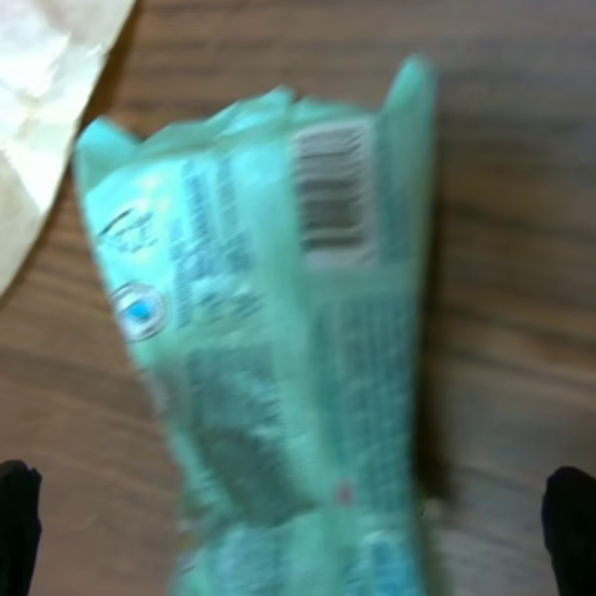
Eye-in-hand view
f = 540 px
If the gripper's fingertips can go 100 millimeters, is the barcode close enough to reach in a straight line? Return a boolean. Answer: true
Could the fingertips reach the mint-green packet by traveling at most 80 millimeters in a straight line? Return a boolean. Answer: true
